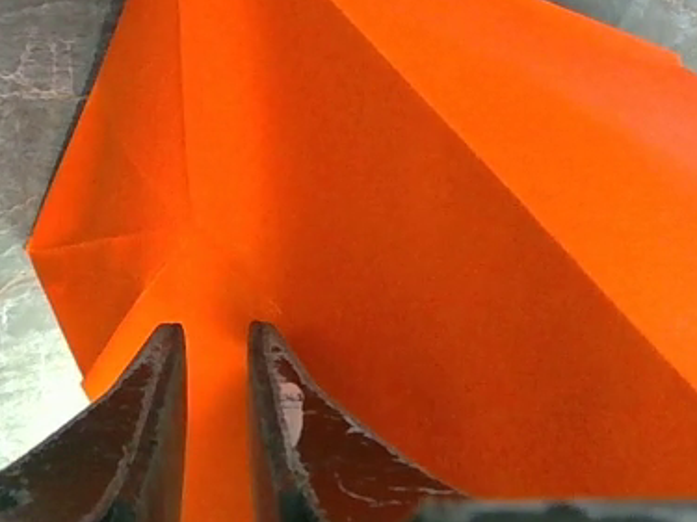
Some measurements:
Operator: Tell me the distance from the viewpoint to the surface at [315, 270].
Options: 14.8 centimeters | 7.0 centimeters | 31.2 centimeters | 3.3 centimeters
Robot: 14.8 centimeters
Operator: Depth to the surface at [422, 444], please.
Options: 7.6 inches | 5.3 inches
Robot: 5.3 inches
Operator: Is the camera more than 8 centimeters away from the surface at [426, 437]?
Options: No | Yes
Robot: Yes
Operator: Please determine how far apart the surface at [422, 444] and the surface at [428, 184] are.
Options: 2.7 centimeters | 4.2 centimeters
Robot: 4.2 centimeters
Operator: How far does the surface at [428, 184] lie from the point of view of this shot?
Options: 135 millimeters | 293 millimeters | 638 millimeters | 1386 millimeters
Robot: 135 millimeters
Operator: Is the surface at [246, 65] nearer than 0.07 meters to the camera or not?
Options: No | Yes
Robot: No
